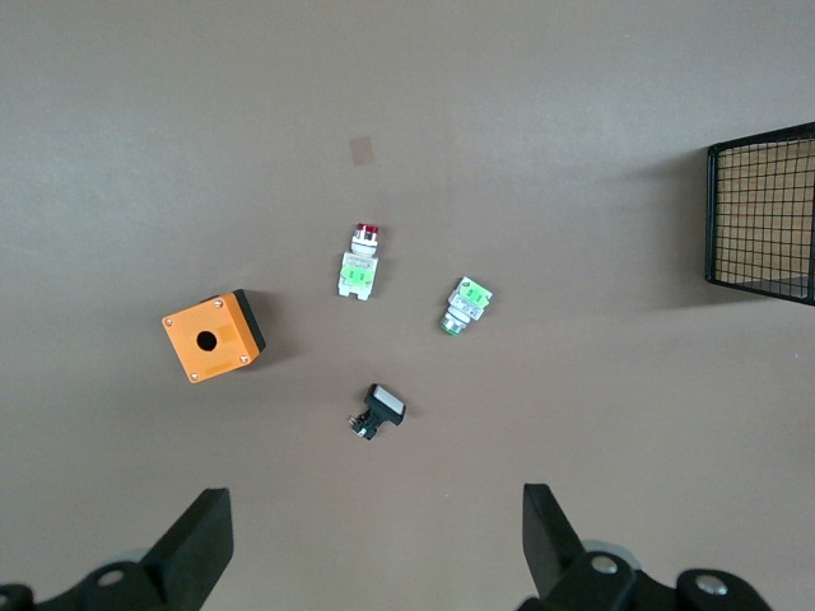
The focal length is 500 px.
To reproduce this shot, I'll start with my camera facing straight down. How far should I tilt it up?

Roughly 11 deg.

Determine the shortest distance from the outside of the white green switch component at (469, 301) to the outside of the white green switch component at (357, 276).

Roughly 8.6 centimetres.

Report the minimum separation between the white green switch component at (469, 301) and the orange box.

Roughly 20.1 centimetres.

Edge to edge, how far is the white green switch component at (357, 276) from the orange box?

Roughly 9.9 centimetres.

